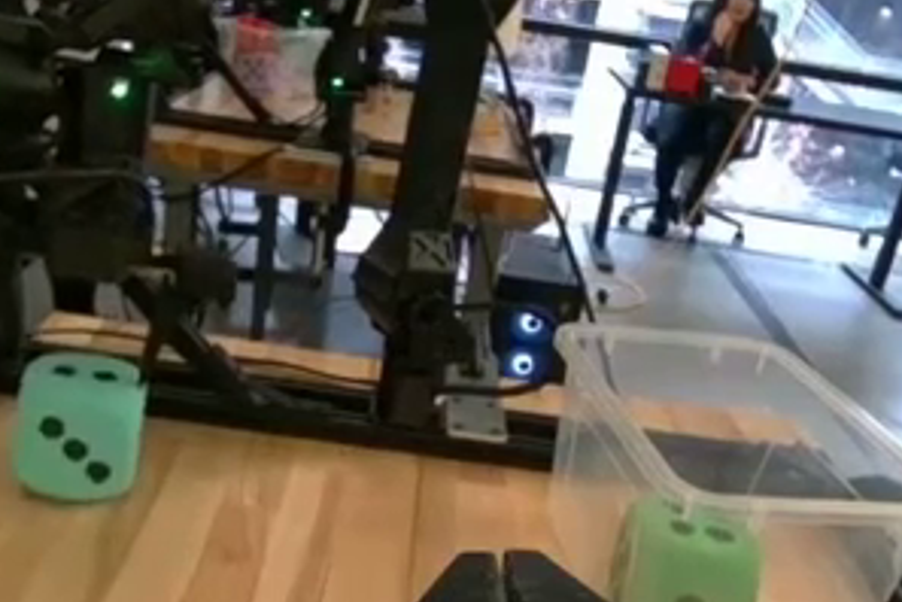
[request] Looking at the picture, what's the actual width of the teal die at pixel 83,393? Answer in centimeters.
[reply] 8.2
